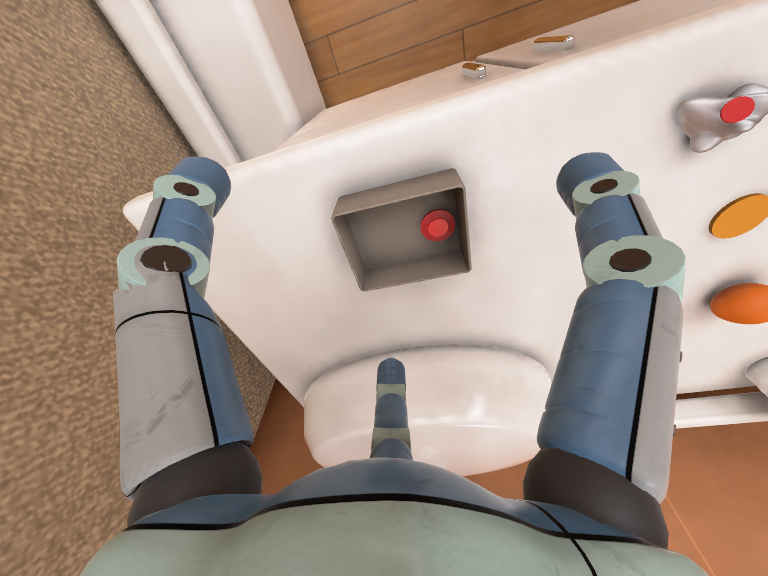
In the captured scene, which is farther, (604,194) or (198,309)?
(604,194)

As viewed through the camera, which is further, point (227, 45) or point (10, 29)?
point (227, 45)

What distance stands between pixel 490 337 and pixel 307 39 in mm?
1045

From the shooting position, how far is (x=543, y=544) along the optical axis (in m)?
0.03

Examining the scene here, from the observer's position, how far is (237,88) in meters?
0.66

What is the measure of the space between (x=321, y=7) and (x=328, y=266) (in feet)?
3.02

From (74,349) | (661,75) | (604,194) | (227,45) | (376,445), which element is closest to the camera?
(604,194)

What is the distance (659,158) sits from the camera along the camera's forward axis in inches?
11.79

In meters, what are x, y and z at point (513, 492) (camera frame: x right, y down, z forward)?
(0.295, 0.466, 0.642)

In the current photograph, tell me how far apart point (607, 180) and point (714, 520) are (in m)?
0.85

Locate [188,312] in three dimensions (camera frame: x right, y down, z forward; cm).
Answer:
(-4.2, 0.5, 6.0)

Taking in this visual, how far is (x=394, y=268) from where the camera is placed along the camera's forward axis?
380mm

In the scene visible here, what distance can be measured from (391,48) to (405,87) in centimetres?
30.7

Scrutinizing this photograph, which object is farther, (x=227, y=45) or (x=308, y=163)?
(x=227, y=45)

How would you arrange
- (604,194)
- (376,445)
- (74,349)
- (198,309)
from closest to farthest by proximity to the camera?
(198,309)
(604,194)
(376,445)
(74,349)

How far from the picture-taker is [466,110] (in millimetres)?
276

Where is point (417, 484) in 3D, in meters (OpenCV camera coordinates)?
(0.003, 0.019, 0.028)

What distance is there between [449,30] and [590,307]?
1.14 metres

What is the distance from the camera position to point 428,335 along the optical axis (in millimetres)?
493

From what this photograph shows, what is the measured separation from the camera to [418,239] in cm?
36.7

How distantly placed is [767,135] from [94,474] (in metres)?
0.92

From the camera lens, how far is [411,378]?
0.47 metres

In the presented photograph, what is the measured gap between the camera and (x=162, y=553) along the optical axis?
3.3 centimetres
